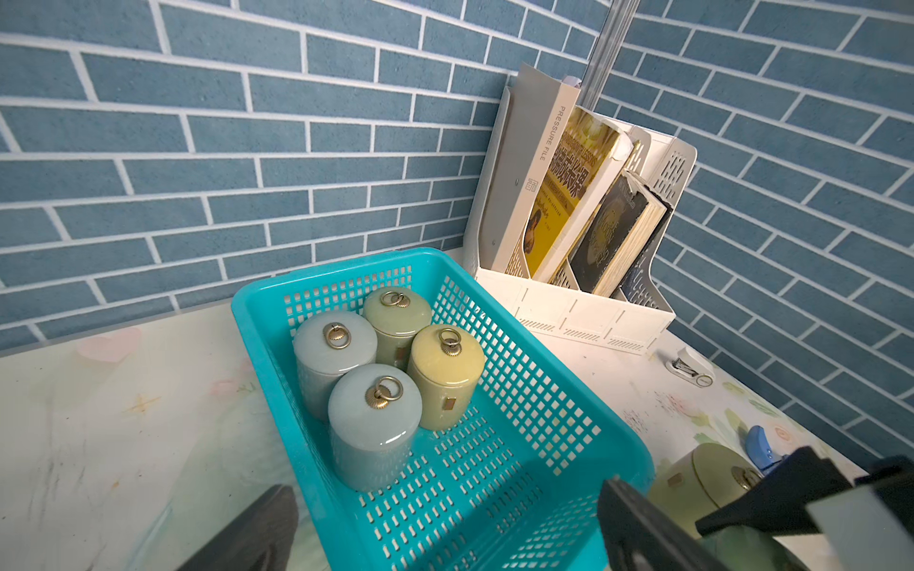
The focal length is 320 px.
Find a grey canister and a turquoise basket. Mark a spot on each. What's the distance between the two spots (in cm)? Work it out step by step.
Grey canister: at (376, 399), depth ≈ 26.9 cm
Turquoise basket: at (490, 500), depth ≈ 32.9 cm
Offset across the image ≈ 15.5 cm
Depth offset = 32.9 - 26.9 = 6.0 cm
Total distance = √(offset across the image² + depth offset²) = √(15.5² + 6.0²) = 16.6 cm
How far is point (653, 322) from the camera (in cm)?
52.0
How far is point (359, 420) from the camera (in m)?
0.26
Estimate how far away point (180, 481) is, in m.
0.29
